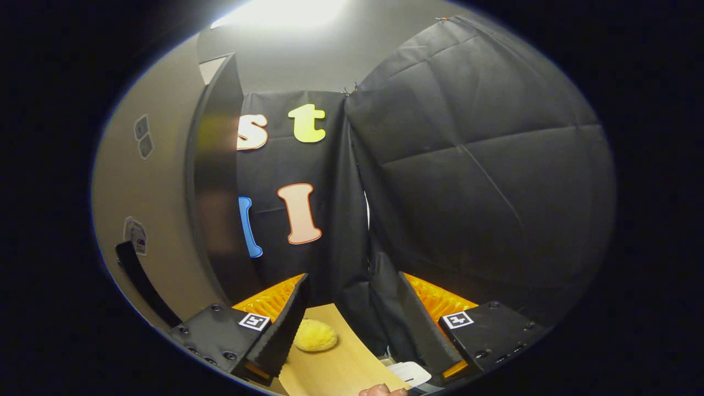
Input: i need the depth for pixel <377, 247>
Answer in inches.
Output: Around 34.1 in
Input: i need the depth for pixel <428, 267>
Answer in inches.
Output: Around 20.6 in
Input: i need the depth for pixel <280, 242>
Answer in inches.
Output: Around 29.2 in
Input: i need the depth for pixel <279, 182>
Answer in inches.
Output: Around 29.9 in
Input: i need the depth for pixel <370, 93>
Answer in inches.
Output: Around 26.3 in
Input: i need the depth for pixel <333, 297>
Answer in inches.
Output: Around 34.3 in
